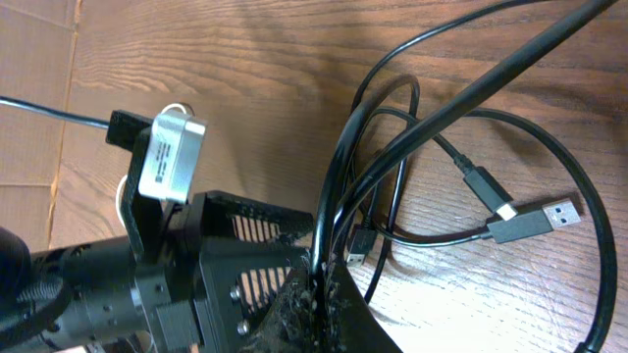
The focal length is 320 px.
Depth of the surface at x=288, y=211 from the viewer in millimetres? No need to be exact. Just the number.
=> 238
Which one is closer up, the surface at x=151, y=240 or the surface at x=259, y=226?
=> surface at x=151, y=240
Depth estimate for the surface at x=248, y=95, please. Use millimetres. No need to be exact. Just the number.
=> 325
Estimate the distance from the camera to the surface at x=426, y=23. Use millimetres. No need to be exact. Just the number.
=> 212
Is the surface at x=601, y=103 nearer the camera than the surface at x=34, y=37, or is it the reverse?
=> surface at x=601, y=103
